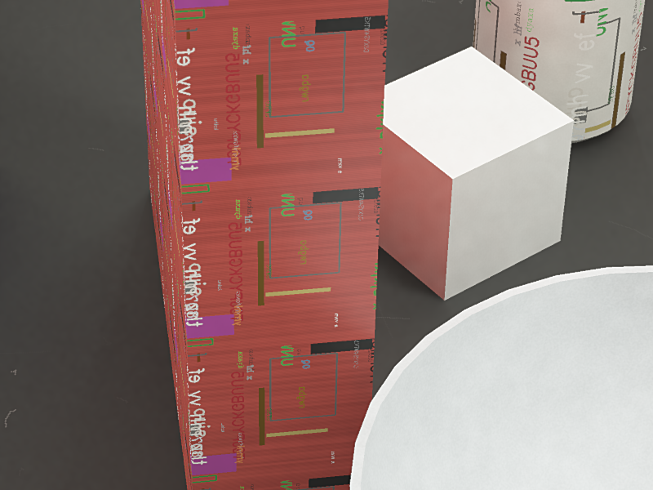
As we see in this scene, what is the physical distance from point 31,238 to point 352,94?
26.1cm

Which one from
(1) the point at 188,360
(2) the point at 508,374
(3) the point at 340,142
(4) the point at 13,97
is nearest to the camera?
(3) the point at 340,142

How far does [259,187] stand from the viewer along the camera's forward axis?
60.3 cm

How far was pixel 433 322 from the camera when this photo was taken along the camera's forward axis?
0.784m

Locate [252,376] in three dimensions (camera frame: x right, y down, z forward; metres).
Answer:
(-0.022, 0.040, 0.651)

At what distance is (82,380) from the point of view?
2.486 ft

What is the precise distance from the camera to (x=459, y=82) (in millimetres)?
799

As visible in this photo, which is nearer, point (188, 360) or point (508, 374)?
point (188, 360)

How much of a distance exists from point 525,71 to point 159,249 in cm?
16.3

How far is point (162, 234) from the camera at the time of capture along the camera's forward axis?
75.1 cm

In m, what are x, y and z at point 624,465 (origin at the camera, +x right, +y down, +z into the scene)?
(0.097, 0.072, 0.703)

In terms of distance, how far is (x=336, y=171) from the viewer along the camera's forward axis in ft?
1.981

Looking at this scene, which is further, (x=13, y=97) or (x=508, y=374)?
(x=13, y=97)

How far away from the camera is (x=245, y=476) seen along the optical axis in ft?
2.226

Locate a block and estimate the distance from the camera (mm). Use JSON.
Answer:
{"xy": [469, 172], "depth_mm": 760}

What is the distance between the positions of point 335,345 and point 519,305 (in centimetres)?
6.7

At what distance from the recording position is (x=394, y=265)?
0.808 metres

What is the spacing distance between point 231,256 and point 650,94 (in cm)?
32.6
